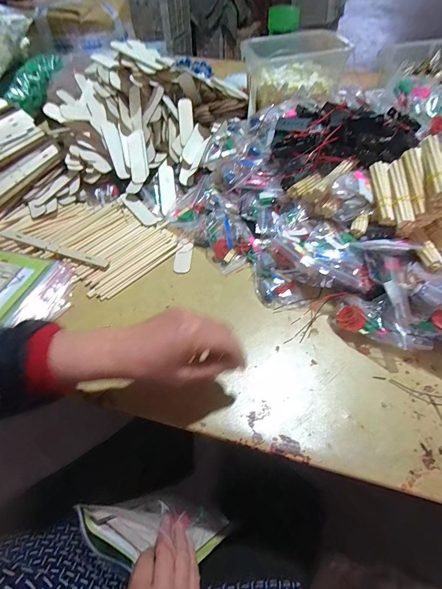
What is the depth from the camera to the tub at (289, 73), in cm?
73.5
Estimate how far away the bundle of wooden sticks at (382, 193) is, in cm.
41.4
